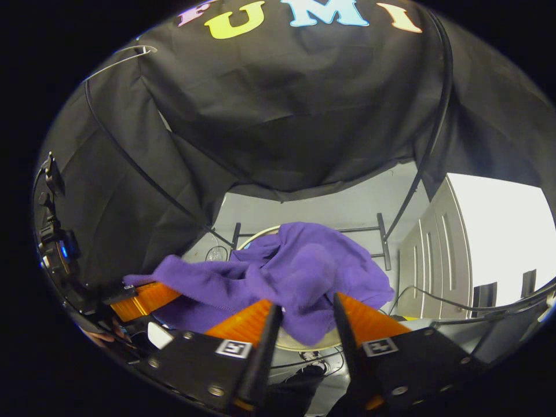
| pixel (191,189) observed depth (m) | 1.116 |
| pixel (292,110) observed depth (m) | 0.813 |
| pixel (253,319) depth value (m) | 0.109 |
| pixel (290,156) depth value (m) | 1.055 |
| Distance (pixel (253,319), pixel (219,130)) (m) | 1.090 |
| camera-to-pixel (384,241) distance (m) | 0.836 |
